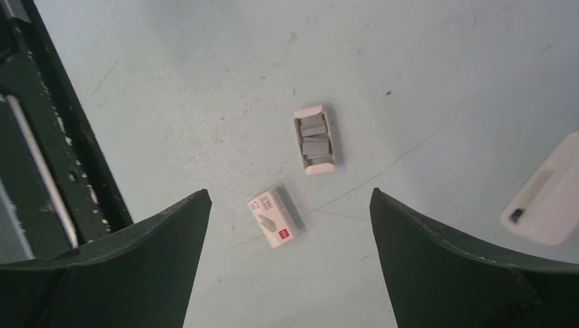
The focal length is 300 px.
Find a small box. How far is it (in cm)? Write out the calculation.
Location: (266, 205)
Endpoints: (260, 195), (286, 242)
Span in the image = √((286 − 260)² + (242 − 195)²) = 54 px
True span ≈ 5.4 cm
Depth = focal length × true span / span in the image = 300 × 5.4 / 54 = 30.0 cm
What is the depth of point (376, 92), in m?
0.29
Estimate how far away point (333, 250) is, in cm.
30.8
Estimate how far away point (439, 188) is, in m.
0.29
